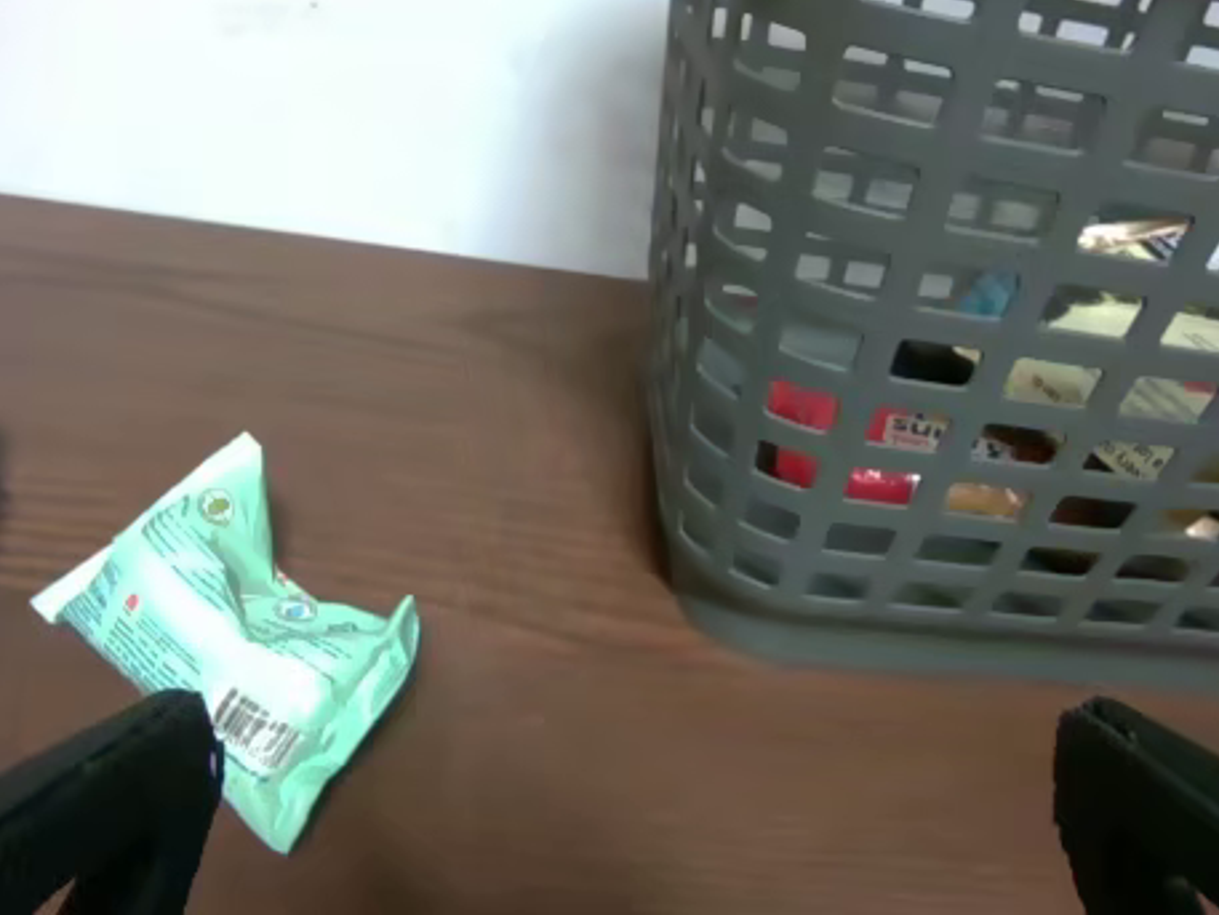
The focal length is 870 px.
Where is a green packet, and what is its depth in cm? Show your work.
Location: (182, 604)
Endpoints: (139, 518), (359, 740)
Size in the image = sqrt((359 - 139)^2 + (740 - 518)^2) = 313 px
Actual size: about 10.2 cm
Depth = focal length * actual size / size in the image = 870 * 10.2 / 313 = 28.4 cm
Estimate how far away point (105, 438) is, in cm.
38.1
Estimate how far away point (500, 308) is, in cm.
55.4
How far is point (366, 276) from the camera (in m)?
0.56
